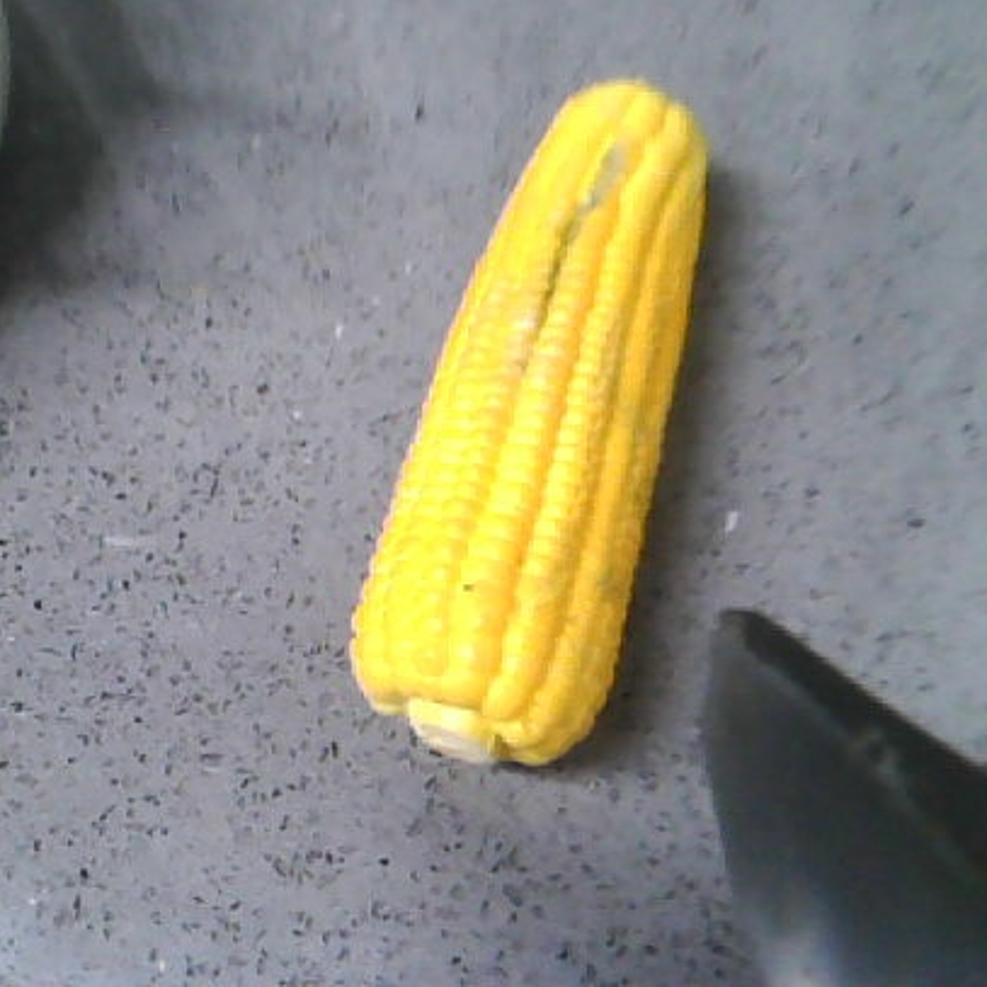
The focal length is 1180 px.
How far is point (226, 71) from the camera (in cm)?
36.2
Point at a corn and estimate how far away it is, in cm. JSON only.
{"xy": [488, 617], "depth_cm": 20.6}
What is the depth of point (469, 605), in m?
0.207
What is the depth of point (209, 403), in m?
0.300
